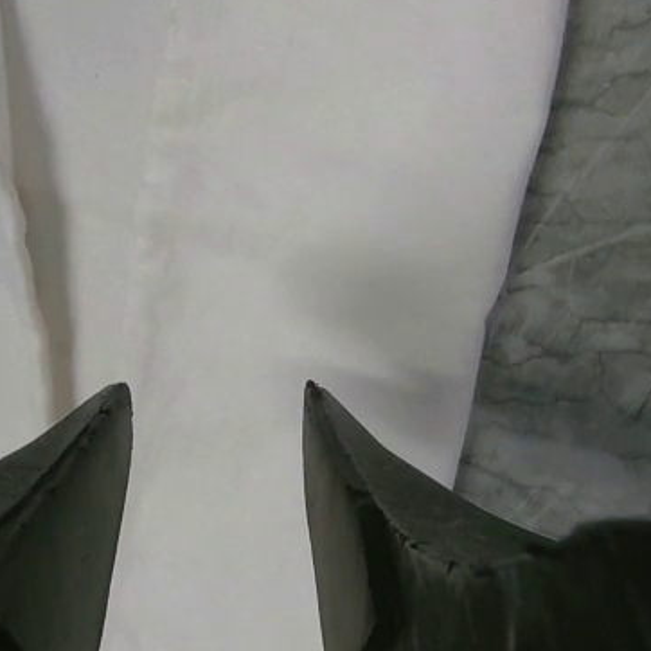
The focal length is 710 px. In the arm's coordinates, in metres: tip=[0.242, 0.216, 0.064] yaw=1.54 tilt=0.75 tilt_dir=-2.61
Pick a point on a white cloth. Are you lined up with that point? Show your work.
White cloth: pixel (254, 105)
Going straight down, the gripper lands at: (305, 341)
Gap right in the image ≈ -0.014 m
Gap up in the image ≈ 0.063 m
Image right, in the arm's axes = (cos(yaw), sin(yaw)) = (cos(1.54), sin(1.54)) = (0.031, 1.000)
Image up, in the arm's axes = (-sin(yaw), cos(yaw)) = (-1.000, 0.031)
Move = gap right · image right + gap up · image up = -0.014 · (0.031, 1.000) + 0.063 · (-1.000, 0.031) = (-0.063, -0.012) m
New position = tip + move = (0.242, 0.216) + (-0.063, -0.012) = (0.179, 0.204) m
Length of the move = √((-0.063)² + (-0.012)²) = 0.064 m
Lined up (within 0.02 m)? 0.064 ≥ 0.02, so no
